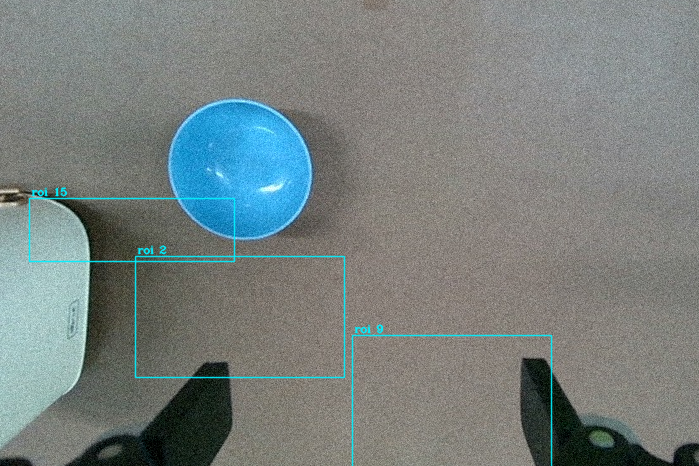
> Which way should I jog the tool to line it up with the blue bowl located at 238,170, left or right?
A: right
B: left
B: left
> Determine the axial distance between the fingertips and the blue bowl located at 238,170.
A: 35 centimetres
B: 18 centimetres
A: 35 centimetres
